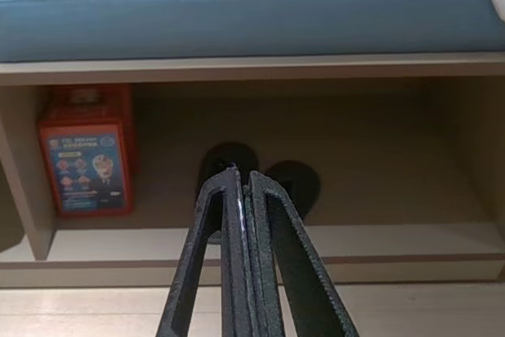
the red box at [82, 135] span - 200 millimeters
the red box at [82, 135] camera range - 872 millimeters
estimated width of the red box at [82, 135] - 142 millimeters
